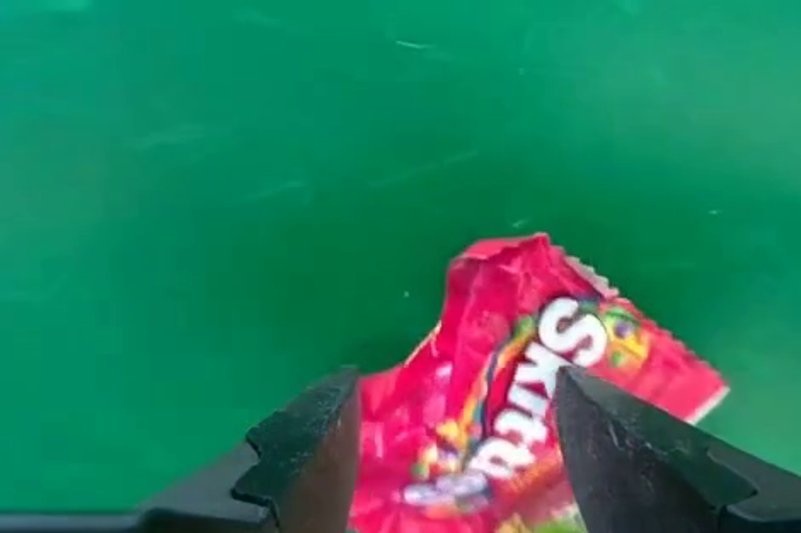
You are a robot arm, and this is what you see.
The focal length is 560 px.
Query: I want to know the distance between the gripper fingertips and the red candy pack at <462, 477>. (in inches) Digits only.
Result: 0.8
